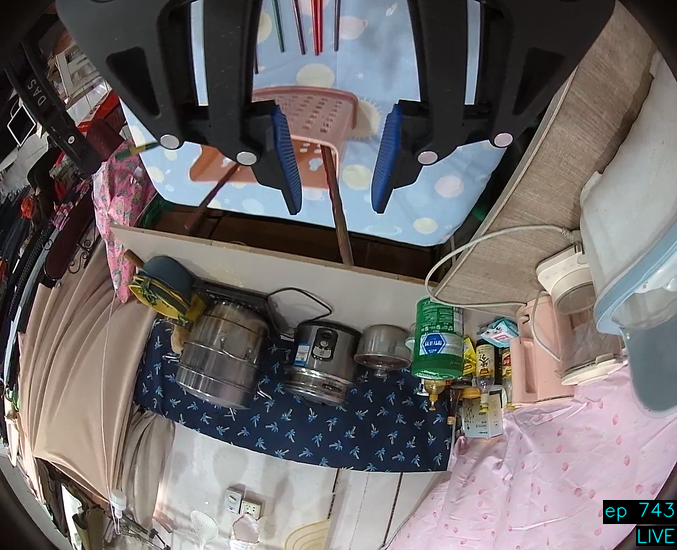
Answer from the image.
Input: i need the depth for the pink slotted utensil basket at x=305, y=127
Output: 23 cm.
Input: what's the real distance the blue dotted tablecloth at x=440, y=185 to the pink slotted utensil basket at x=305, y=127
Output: 25 cm.
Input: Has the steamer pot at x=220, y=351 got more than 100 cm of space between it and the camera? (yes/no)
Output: No.
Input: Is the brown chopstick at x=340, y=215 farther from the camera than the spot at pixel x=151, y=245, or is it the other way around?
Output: The spot at pixel x=151, y=245.
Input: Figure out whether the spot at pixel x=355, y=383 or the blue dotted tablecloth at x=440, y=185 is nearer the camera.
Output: The blue dotted tablecloth at x=440, y=185.
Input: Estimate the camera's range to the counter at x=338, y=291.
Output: 68 cm.
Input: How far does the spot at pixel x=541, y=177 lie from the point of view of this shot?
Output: 25 cm.
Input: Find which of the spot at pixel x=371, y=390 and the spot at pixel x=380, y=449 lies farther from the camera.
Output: The spot at pixel x=371, y=390.
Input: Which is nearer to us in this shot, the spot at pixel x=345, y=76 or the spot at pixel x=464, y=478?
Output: The spot at pixel x=345, y=76.
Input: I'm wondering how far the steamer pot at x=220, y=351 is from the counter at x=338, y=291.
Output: 39 cm.
